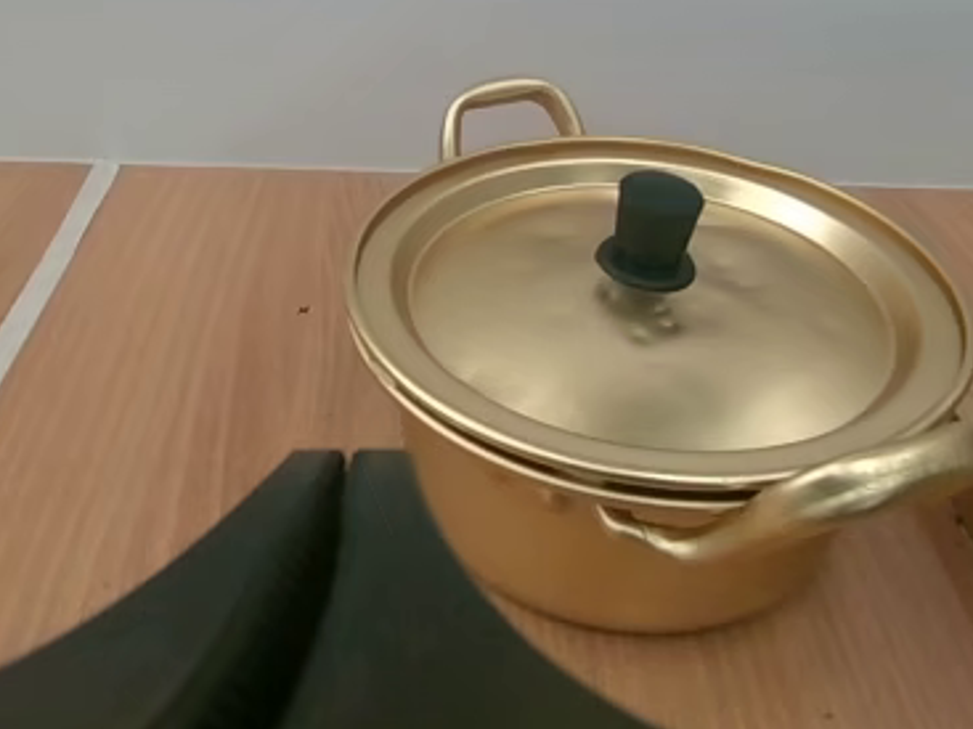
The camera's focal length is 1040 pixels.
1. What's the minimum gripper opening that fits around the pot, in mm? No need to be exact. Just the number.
158
